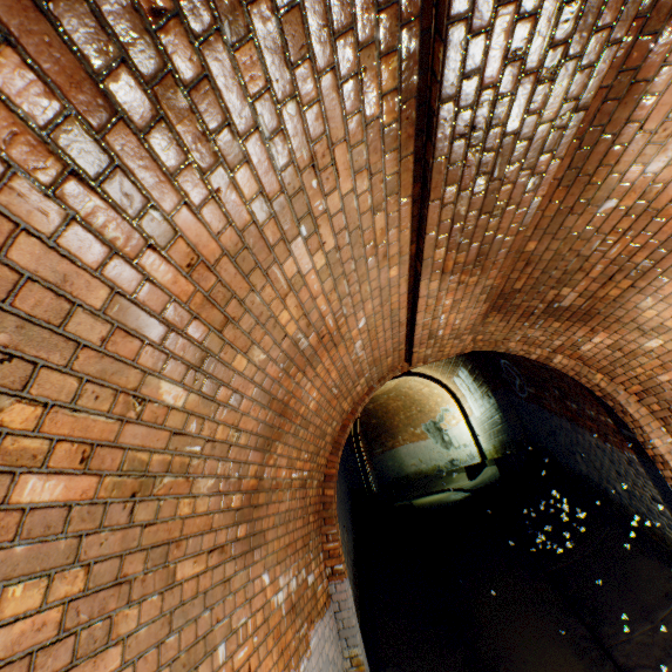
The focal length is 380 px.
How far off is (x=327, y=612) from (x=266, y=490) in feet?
7.75

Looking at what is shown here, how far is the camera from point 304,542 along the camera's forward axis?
155 inches

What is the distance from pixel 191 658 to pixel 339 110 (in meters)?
2.51

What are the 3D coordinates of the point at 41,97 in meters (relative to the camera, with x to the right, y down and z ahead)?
(-0.64, -0.51, 0.80)

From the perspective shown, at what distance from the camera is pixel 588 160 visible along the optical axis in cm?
236

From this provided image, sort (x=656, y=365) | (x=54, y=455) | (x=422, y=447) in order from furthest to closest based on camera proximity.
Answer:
(x=422, y=447) → (x=656, y=365) → (x=54, y=455)

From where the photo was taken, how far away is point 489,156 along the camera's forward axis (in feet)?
6.58

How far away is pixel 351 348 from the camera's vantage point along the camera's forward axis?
12.0ft

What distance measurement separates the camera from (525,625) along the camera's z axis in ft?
18.5

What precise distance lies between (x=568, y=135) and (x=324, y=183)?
1370 mm

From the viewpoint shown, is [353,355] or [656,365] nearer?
[353,355]

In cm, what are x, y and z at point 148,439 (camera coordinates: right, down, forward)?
(-74, 41, 147)

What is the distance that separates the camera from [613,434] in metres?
5.75

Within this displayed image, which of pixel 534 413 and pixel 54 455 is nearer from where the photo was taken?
pixel 54 455

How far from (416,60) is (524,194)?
4.06 feet

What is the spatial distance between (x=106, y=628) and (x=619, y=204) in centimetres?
366

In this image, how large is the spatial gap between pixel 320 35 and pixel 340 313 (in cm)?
185

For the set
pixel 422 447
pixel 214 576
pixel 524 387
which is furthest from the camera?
pixel 422 447

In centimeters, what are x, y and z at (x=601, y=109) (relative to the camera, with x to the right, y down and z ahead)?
(142, -121, 204)

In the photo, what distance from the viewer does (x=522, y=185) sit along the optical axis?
231cm

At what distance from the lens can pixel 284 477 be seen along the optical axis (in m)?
3.30

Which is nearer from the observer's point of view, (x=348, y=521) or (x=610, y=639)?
(x=610, y=639)

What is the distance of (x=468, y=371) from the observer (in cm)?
1198
